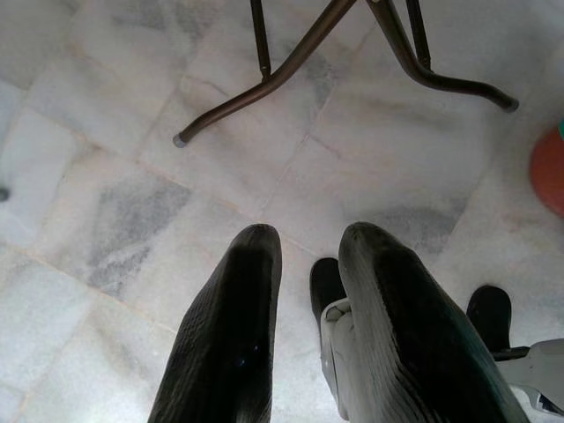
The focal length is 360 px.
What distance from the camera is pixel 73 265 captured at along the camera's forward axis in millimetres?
666

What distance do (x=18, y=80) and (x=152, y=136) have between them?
0.32 m

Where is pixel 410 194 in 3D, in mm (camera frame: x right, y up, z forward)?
(223, 32, 648)

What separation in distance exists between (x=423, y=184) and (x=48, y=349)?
0.75 meters

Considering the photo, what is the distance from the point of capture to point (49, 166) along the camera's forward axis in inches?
27.16

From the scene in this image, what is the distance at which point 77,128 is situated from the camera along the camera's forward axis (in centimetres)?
69.7

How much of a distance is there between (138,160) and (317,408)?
55.1 centimetres

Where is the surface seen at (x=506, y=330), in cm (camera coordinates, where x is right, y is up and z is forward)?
(36.7, -19.9, 59.7)

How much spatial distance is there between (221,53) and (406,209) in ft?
1.50

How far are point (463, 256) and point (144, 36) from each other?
2.416 ft

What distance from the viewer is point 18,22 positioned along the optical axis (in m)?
0.76

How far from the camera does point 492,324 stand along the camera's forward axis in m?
0.60

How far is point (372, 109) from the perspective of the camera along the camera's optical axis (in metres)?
0.67

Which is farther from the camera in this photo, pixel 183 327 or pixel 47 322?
pixel 47 322

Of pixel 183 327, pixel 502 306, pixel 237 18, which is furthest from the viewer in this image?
pixel 237 18

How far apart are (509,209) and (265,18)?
57.4 centimetres

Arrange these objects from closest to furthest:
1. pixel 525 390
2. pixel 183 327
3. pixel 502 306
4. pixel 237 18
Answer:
pixel 183 327, pixel 525 390, pixel 502 306, pixel 237 18

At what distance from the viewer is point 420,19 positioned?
1.717ft

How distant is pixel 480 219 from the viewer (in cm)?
63.8

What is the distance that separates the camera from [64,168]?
688mm

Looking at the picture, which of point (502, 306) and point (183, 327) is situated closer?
point (183, 327)

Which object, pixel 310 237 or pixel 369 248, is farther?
pixel 310 237

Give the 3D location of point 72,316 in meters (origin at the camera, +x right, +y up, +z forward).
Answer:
(-0.394, -0.193, 0.657)
